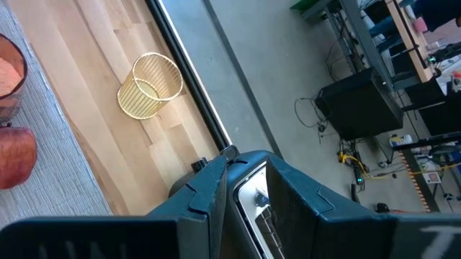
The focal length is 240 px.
Can you tell me the distance from the gripper's fingers to the red fruit?
(1) 307 mm (2) 147 mm
Answer:
1
